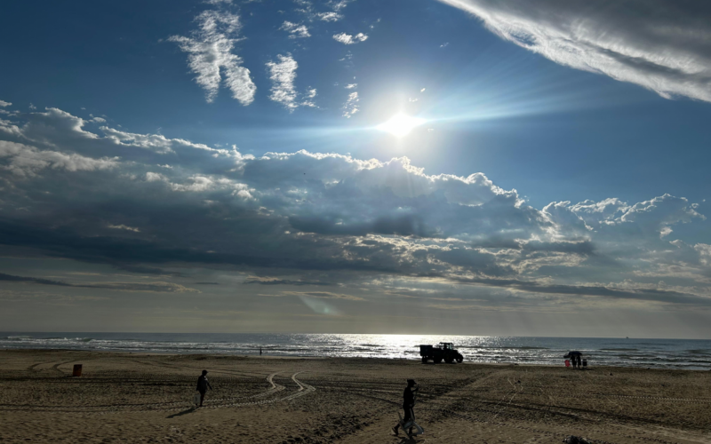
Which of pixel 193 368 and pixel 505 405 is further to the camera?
pixel 193 368

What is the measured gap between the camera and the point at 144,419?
1476 cm

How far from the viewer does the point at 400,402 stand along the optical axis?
20.5 m

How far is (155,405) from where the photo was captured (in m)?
18.0

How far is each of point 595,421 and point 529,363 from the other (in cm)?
4127

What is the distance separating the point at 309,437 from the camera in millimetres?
13117

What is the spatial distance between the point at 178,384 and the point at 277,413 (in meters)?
11.9

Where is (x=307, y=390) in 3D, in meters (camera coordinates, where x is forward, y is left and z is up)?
(24.58, 2.73, -9.67)

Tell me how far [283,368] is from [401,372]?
11.1 meters

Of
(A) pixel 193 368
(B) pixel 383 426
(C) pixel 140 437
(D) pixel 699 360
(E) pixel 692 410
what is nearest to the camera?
(C) pixel 140 437

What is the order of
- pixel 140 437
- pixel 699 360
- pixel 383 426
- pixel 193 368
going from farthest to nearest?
pixel 699 360
pixel 193 368
pixel 383 426
pixel 140 437

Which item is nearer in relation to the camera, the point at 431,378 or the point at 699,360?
the point at 431,378

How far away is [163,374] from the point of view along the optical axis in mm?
32000

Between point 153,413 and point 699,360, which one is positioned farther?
point 699,360

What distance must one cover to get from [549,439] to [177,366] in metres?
36.6

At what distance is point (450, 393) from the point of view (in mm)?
24375

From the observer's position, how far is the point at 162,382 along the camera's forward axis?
2648 cm

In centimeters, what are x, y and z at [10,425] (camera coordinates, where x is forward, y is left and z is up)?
(1268, 1023, -604)

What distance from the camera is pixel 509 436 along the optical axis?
13.9 m

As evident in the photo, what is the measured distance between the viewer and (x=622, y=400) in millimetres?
22688

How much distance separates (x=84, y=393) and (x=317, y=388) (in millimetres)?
12029

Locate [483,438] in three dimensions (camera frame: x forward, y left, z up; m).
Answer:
(13.62, -4.06, -6.88)

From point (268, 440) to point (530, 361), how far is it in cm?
5505
